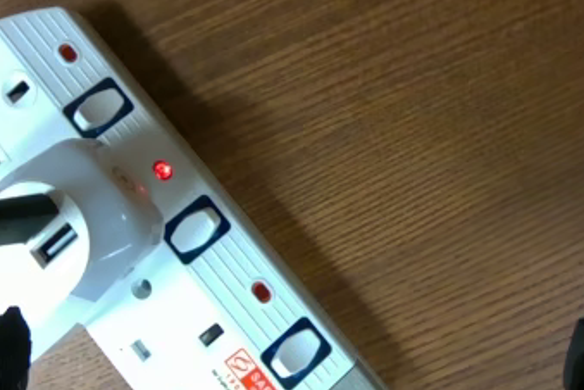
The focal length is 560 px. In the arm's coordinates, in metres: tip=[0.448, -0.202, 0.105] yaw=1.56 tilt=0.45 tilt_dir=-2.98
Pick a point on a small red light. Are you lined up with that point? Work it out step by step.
Small red light: pixel (262, 294)
Going straight down, the gripper lands at: (324, 237)
Offset right in the picture ~ -0.021 m
Offset up in the picture ~ -0.017 m
Picture right, in the arm's axes = (cos(yaw), sin(yaw)) = (cos(1.56), sin(1.56)) = (0.011, 1.000)
Picture up, in the arm's axes = (-sin(yaw), cos(yaw)) = (-1.000, 0.011)
Move = offset right * picture right + offset up * picture up = -0.021 * (0.011, 1.000) + (-0.017) * (-1.000, 0.011) = (0.017, -0.021) m
New position = tip + move = (0.448, -0.202) + (0.017, -0.021) = (0.465, -0.223) m
Length of the move = sqrt(0.017**2 + (-0.021)**2) = 0.027 m
Lined up (within 0.02 m)? 0.027 >= 0.02, so no
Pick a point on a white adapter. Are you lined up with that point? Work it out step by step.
White adapter: pixel (152, 268)
Going straight down, the gripper lands at: (324, 237)
Offset right in the picture ~ -0.058 m
Offset up in the picture ~ -0.009 m
Picture right, in the arm's axes = (cos(yaw), sin(yaw)) = (cos(1.56), sin(1.56)) = (0.011, 1.000)
Picture up, in the arm's axes = (-sin(yaw), cos(yaw)) = (-1.000, 0.011)
Move = offset right * picture right + offset up * picture up = -0.058 * (0.011, 1.000) + (-0.009) * (-1.000, 0.011) = (0.008, -0.058) m
New position = tip + move = (0.448, -0.202) + (0.008, -0.058) = (0.456, -0.260) m
Length of the move = sqrt(0.008**2 + (-0.058)**2) = 0.059 m
Lined up (within 0.02 m)? 0.059 >= 0.02, so no
